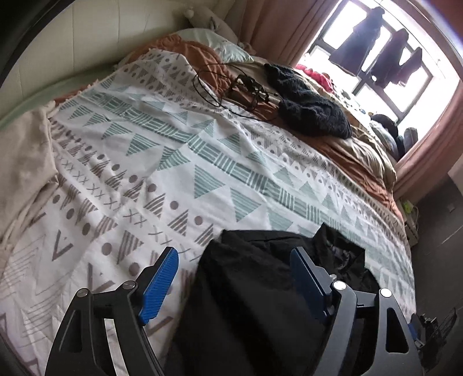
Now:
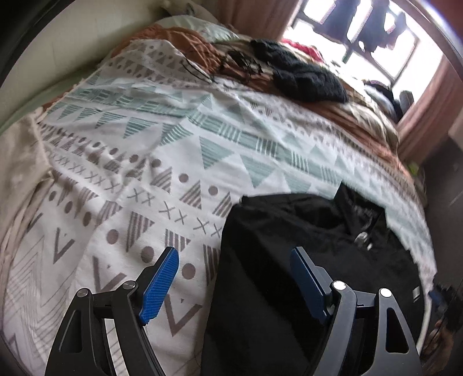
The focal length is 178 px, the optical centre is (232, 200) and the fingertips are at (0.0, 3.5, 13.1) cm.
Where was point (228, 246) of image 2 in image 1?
[202, 273]
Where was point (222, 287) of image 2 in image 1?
[191, 308]
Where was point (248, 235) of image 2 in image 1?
[220, 268]
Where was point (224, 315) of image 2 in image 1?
[190, 329]
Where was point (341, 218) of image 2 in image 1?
[315, 259]
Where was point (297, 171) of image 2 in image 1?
[282, 208]
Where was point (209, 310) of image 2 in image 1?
[178, 324]
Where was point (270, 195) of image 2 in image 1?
[250, 231]
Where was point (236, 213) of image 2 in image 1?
[212, 247]
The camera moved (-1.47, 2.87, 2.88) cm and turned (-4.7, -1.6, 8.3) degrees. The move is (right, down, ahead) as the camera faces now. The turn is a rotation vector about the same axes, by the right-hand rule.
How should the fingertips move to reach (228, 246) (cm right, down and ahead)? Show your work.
Match in image 1: (202, 273)
Lens distortion: too large to triangulate
Estimated depth ≈ 18.3 cm
Right of the camera = (x - centre x) * depth / focal length = (228 - 232) * 18.3 / 178 = -0.4 cm
Down from the camera = (y - centre y) * depth / focal length = (246 - 200) * 18.3 / 178 = 4.7 cm
From the fingertips = (right, down, depth) - fingertips = (-0.4, 4.7, 18.3) - (0.0, 3.5, 13.1) = (-0.4, 1.2, 5.2) cm
Would closing now pinch that exact spot? no
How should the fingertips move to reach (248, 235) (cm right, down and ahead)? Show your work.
Match in image 1: (220, 268)
Lens distortion: too large to triangulate
Estimated depth ≈ 17.5 cm
Right of the camera = (x - centre x) * depth / focal length = (248 - 232) * 17.5 / 178 = 1.6 cm
Down from the camera = (y - centre y) * depth / focal length = (235 - 200) * 17.5 / 178 = 3.4 cm
From the fingertips = (right, down, depth) - fingertips = (1.6, 3.4, 17.5) - (0.0, 3.5, 13.1) = (1.6, -0.1, 4.4) cm
Would closing now pinch that exact spot? no
